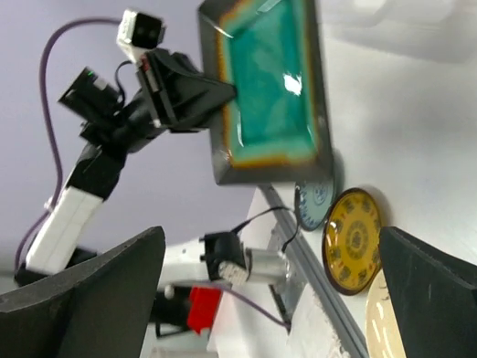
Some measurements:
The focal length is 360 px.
Input: Would a 7 centimeters advance of the TCP along its approach vector fall short of the dark-rimmed square plate at <269, 134>? Return a boolean.
Output: True
Input: Which way should I jog the tool to line it up with the yellow patterned round plate at <350, 253>, left or right?
Output: Right.
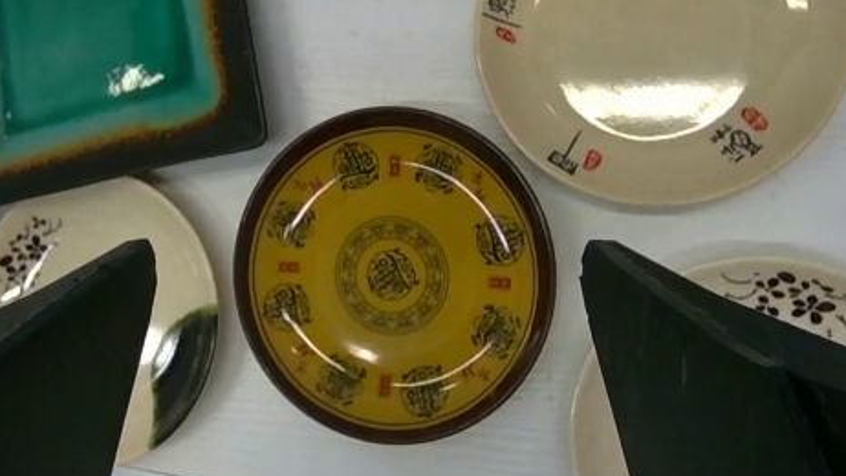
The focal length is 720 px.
Input: Would a 3 centimeters advance of the TCP along its approach vector fall short of the cream plate at <826, 301>? Return a boolean.
Output: True
Input: Which way should I jog the tool to line it up with the dark-rimmed square plate at <81, 26>, left or right?
Output: Left.
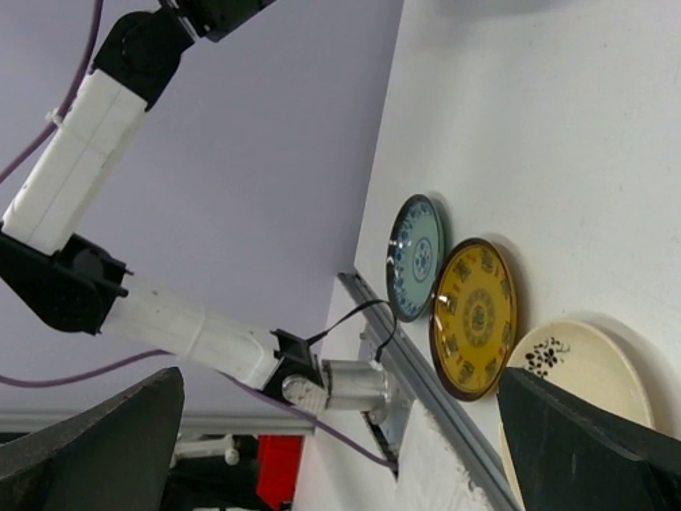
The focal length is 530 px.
Input: Would a 6.6 centimeters advance of the TCP along its approach vector fall short of the cream plate at <568, 352>? Return a boolean.
Output: True
Input: Which way should I jog the tool to line it up with the yellow patterned plate at <471, 328>, left or right?
Output: Right.
